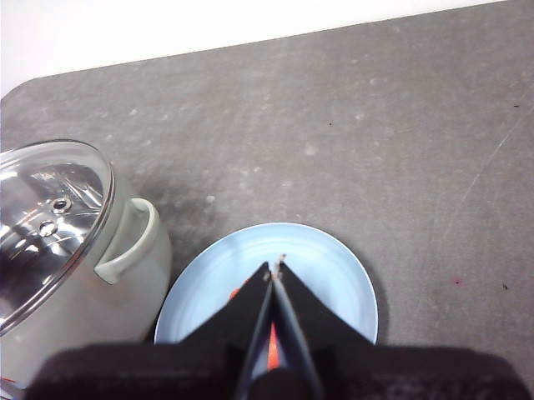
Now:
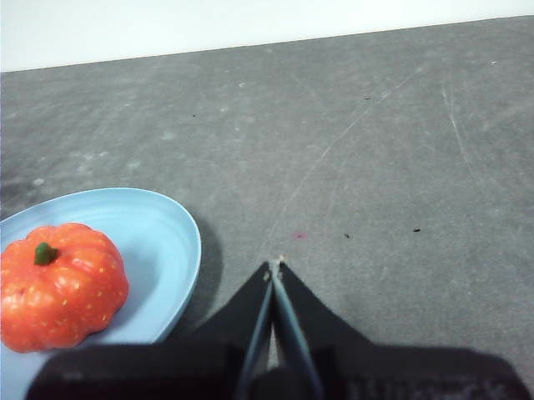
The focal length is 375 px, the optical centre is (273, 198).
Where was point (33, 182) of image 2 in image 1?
[206, 198]
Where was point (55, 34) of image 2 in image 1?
[184, 23]
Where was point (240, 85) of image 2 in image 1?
[372, 82]
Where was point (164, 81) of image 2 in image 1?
[293, 75]
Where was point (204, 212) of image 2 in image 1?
[361, 245]
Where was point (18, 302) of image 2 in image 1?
hidden
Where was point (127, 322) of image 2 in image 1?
hidden
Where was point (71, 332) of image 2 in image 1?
hidden
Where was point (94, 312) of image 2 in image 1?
hidden
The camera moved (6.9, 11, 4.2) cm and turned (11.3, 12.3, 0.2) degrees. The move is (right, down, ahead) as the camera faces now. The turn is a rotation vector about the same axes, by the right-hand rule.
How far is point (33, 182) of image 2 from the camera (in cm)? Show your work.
Match in image 1: (206, 198)
Lens distortion: small
Without the rotation = (206, 198) rotated by (-11.3, -12.3, -0.2) degrees = (116, 276)
Disparity in y = 276 - 182 = 94 px
Pixels from centre = 276 - 198 = 78 px
Depth = (focal length × move down - pixels from centre × move ahead) / disparity = (375 × 11 - 78 × 4.2) / 94 = (4125 - 327.6) / 94 = 3797.4 / 94 = 40.4 cm
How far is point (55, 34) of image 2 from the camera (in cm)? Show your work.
Match in image 1: (184, 23)
Lens distortion: small
Without the rotation = (184, 23) rotated by (-11.3, -12.3, -0.2) degrees = (102, 98)
Disparity in y = 98 - 34 = 64 px
Pixels from centre = 98 - 198 = -100 px
Depth = (focal length × move down - pixels from centre × move ahead) / disparity = (375 × 11 - (-100) × 4.2) / 64 = (4125 - (-420)) / 64 = 4545 / 64 = 71.0 cm
